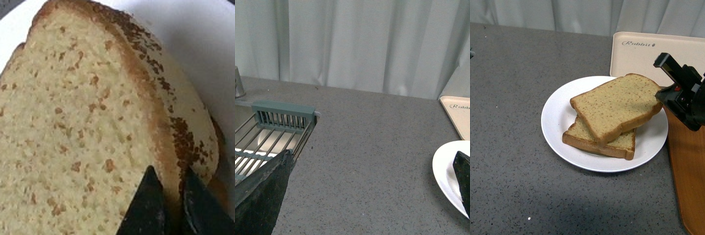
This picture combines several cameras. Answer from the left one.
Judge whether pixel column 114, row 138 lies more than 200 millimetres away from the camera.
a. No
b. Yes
a

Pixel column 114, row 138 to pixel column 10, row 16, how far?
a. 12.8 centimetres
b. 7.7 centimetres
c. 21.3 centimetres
a

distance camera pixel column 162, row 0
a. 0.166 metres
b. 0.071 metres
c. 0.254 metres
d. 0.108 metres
a

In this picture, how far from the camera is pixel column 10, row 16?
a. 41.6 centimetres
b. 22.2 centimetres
b

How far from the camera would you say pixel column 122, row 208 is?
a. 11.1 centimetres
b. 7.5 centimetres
a

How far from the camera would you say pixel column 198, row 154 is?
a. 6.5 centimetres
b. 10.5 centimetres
b

